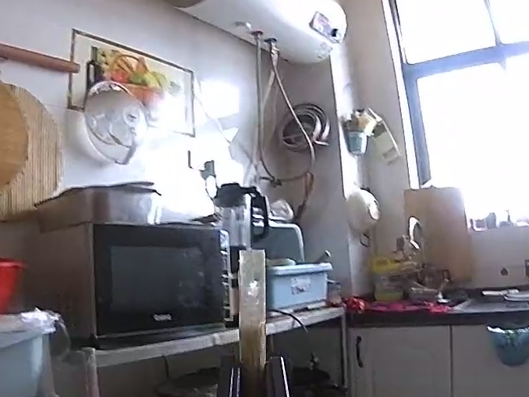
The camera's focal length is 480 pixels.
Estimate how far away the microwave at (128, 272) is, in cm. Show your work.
Physical size ≈ 26.9 cm
Endpoints: (128, 224), (128, 342)
Size in pixels = 342 − 224 = 118 px
Distance from the camera = focal length × physical size / size in pixels = 480 × 26.9 / 118 = 109.4 cm
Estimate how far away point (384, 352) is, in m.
1.77
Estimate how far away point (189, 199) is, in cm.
175.9
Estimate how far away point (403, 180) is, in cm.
228.6
